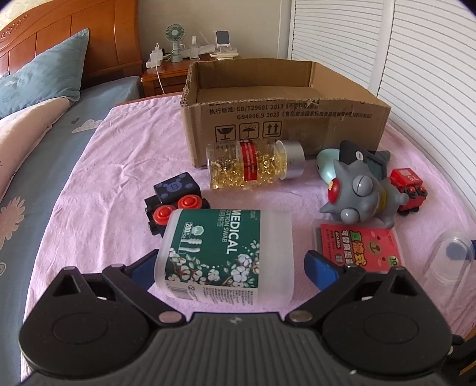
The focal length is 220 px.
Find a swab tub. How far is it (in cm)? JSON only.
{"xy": [222, 258], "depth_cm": 12.3}
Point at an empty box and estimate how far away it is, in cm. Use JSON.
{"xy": [286, 118], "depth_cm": 21.2}
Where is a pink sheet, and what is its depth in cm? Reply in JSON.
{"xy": [119, 166], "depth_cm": 25.3}
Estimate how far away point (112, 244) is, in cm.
17.8
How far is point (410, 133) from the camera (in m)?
0.456
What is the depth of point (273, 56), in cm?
115.3
